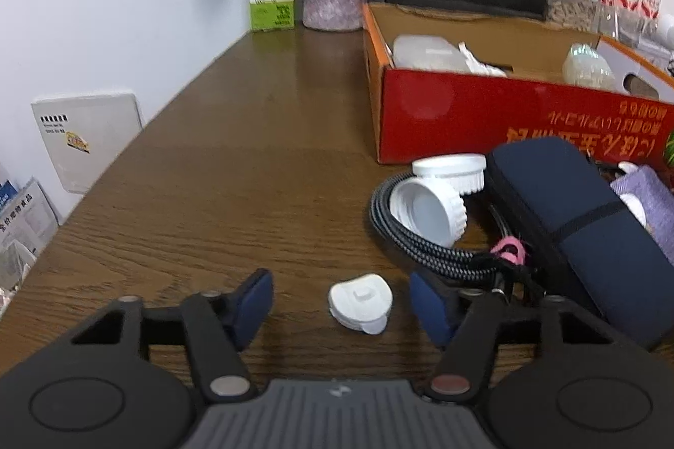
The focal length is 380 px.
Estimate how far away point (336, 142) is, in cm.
29.0
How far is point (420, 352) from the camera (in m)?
0.151
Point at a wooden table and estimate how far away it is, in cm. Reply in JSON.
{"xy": [204, 169], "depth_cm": 26.3}
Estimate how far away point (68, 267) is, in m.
0.182
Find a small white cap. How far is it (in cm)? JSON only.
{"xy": [360, 302], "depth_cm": 16.2}
